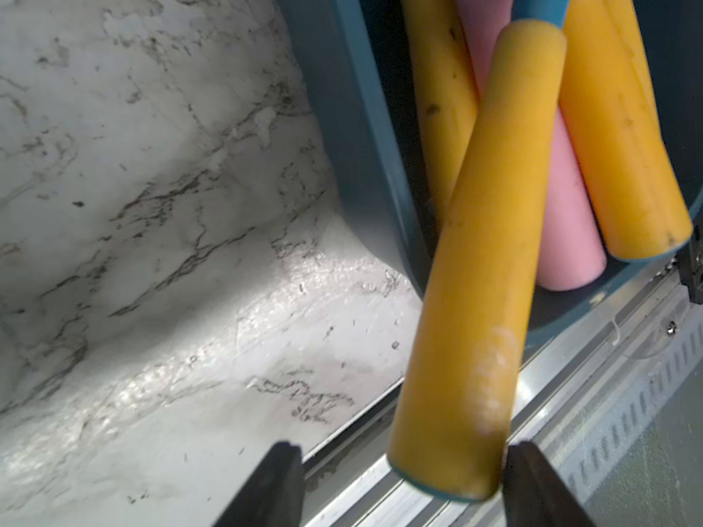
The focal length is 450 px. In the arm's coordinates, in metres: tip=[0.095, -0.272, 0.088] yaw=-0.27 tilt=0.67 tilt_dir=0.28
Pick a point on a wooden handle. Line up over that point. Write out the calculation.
Wooden handle: at (451, 427)
Spot straight below the gripper: (274, 335)
Error right in the image ≈ -0.002 m
Error up in the image ≈ 0.017 m, after correcting for the viewing angle (in raw pixels, the point is below the landing spot)
Image right, in the arm's axes = (cos(yaw), sin(yaw)) = (cos(-0.27), sin(-0.27)) = (0.964, -0.267)
Image up, in the arm's axes = (-sin(yaw), cos(yaw)) = (0.267, 0.964)
Move = error right × image right + error up × image up = -0.002 × (0.964, -0.267) + 0.017 × (0.267, 0.964) = (0.003, 0.017) m
Goal = tip + move = (0.095, -0.272) + (0.003, 0.017) = (0.098, -0.255) m
Distance to move = √(0.003² + 0.017²) = 0.017 m
Lined up before moving (within 0.02 m)? 0.017 < 0.02, so yes
